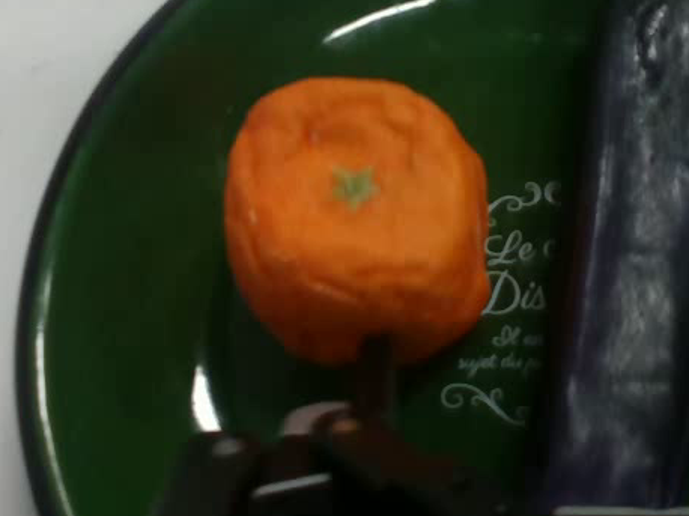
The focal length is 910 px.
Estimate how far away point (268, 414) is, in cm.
21.3
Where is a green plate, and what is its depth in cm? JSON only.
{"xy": [115, 339], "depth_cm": 20.1}
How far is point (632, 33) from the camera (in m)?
0.210
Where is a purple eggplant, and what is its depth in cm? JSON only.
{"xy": [655, 248], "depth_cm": 19.1}
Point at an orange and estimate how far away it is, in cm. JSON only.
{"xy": [355, 218], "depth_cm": 18.6}
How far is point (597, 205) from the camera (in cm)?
19.6
